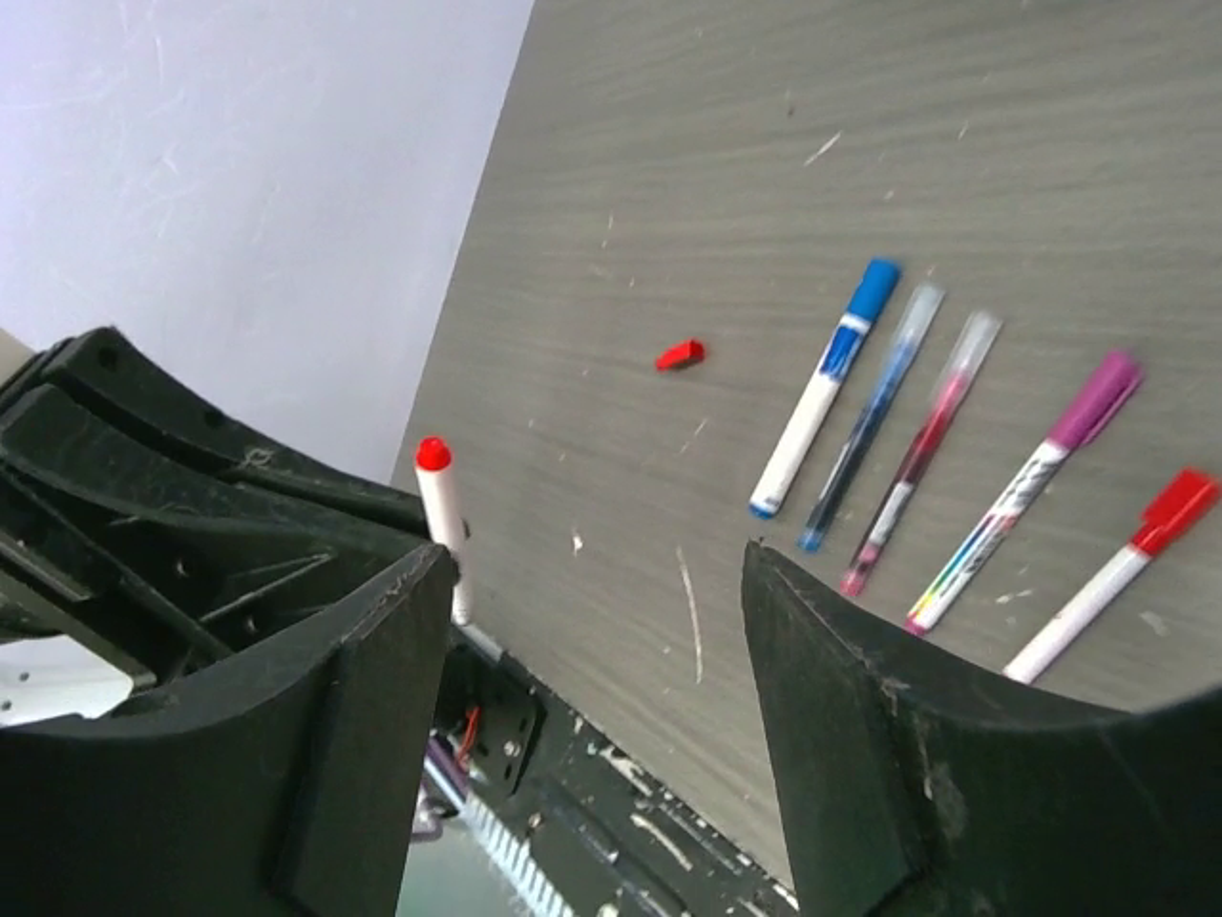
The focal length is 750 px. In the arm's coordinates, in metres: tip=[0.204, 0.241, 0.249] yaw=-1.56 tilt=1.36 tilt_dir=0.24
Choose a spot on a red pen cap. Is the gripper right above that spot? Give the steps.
Red pen cap: at (1190, 495)
Where the gripper would land: (1026, 658)
Gap right in the image ≈ 0.067 m
Gap up in the image ≈ 0.047 m
Image right, in the arm's axes = (cos(yaw), sin(yaw)) = (cos(-1.56), sin(-1.56)) = (0.011, -1.000)
Image up, in the arm's axes = (-sin(yaw), cos(yaw)) = (1.000, 0.011)
Move = gap right * image right + gap up * image up = 0.067 * (0.011, -1.000) + 0.047 * (1.000, 0.011) = (0.048, -0.066) m
New position = tip + move = (0.204, 0.241) + (0.048, -0.066) = (0.252, 0.175) m
Length of the move = sqrt(0.048^2 + (-0.066)^2) = 0.082 m
Lined up (within 0.02 m)? 0.082 >= 0.02, so no
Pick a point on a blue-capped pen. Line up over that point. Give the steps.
Blue-capped pen: at (927, 297)
Where the gripper would land: (1026, 658)
Gap right in the image ≈ -0.007 m
Gap up in the image ≈ 0.168 m
Image right, in the arm's axes = (cos(yaw), sin(yaw)) = (cos(-1.56), sin(-1.56)) = (0.011, -1.000)
Image up, in the arm's axes = (-sin(yaw), cos(yaw)) = (1.000, 0.011)
Move = gap right * image right + gap up * image up = -0.007 * (0.011, -1.000) + 0.168 * (1.000, 0.011) = (0.168, 0.009) m
New position = tip + move = (0.204, 0.241) + (0.168, 0.009) = (0.372, 0.250) m
Length of the move = sqrt(0.168^2 + 0.009^2) = 0.168 m
Lined up before moving (within 0.02 m)? 0.168 >= 0.02, so no
